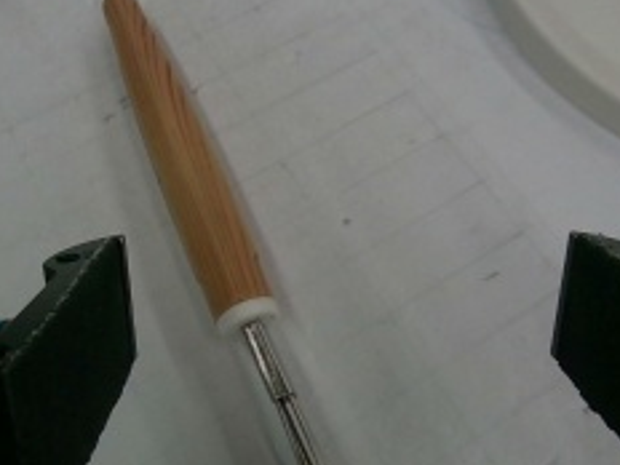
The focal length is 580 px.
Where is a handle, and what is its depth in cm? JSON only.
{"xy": [217, 244], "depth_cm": 14.9}
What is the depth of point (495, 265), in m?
0.167
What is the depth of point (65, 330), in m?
0.079
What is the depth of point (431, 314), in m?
0.163
